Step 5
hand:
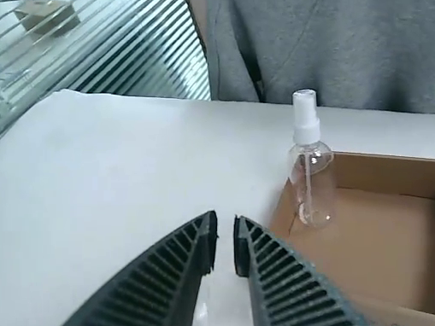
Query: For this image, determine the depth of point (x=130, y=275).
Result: The camera is 10.1 cm from point (x=130, y=275).
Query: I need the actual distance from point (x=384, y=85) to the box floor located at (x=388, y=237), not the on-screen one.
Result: About 22.9 cm, straight-line.
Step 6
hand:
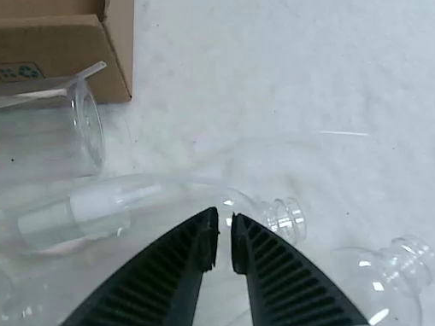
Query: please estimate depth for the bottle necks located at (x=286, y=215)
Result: It's about 20.4 cm away.
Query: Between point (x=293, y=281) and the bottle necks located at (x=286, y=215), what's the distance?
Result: Approximately 10.5 cm.
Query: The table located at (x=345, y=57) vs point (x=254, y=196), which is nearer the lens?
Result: Point (x=254, y=196), it seems.
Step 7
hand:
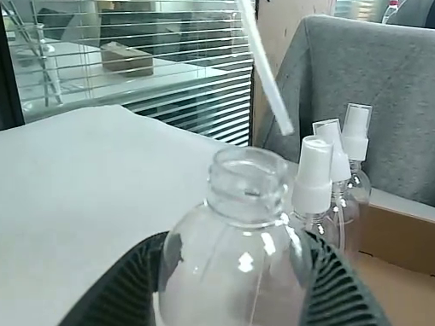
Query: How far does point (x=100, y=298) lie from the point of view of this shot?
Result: It's about 9.2 cm away.
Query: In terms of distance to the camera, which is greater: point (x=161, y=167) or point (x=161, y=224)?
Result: point (x=161, y=167)
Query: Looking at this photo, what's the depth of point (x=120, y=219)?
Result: It's roughly 39.6 cm from the lens.
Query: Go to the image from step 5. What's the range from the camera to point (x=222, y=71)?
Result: I'd say 63.5 cm.
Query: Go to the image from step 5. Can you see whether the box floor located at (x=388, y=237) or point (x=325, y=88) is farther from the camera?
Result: Point (x=325, y=88) is more distant.
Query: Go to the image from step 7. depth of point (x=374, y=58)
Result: About 43.6 cm from the camera.
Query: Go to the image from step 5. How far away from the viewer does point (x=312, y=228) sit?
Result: 42.3 cm, roughly.
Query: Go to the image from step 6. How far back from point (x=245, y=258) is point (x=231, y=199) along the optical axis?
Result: Point (x=231, y=199) sits 8.6 cm further back.
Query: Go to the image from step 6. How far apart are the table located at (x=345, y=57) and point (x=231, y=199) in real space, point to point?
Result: roughly 12.2 cm
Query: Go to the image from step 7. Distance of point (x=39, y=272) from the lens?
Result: About 31.6 cm.
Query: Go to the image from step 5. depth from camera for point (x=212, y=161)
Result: 54.7 cm from the camera.
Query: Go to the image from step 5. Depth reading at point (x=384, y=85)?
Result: Approximately 51.7 cm.
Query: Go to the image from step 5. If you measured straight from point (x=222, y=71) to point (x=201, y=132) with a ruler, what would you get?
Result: Around 11.2 cm.
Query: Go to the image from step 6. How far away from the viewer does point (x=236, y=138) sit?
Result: Around 22.6 cm.
